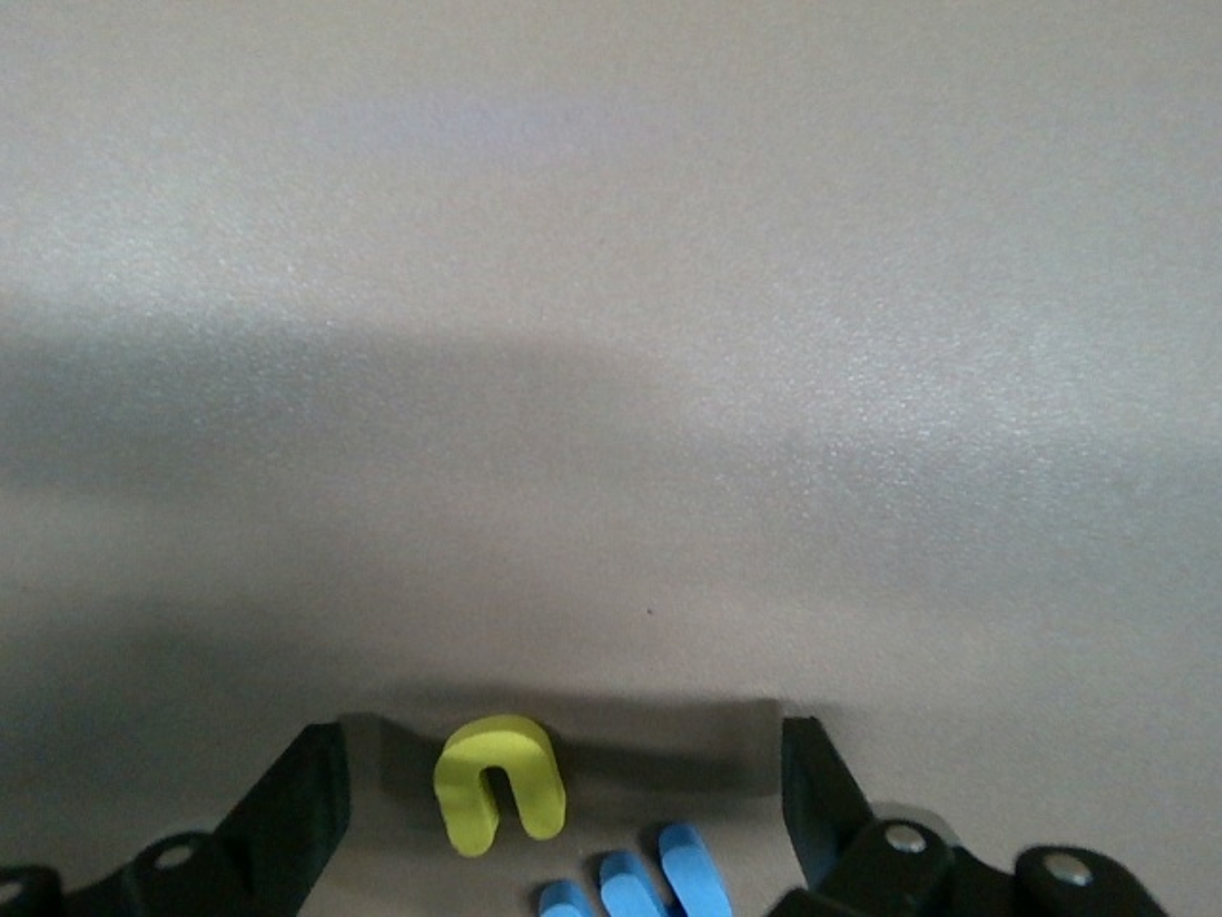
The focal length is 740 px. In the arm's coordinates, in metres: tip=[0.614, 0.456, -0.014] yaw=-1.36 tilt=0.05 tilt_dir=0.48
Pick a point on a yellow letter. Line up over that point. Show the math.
Yellow letter: pixel (499, 742)
Going straight down, the gripper lands at: (566, 730)
Error right in the image ≈ -0.012 m
Error up in the image ≈ 0.007 m
Image right, in the arm's axes = (cos(yaw), sin(yaw)) = (cos(-1.36), sin(-1.36)) = (0.209, -0.978)
Image up, in the arm's axes = (-sin(yaw), cos(yaw)) = (0.978, 0.209)
Move = error right × image right + error up × image up = -0.012 × (0.209, -0.978) + 0.007 × (0.978, 0.209) = (0.004, 0.013) m
New position = tip + move = (0.614, 0.456) + (0.004, 0.013) = (0.618, 0.469) m
Distance to move = √(0.004² + 0.013²) = 0.014 m
Already lined up (within 0.02 m)? 0.014 < 0.02, so yes
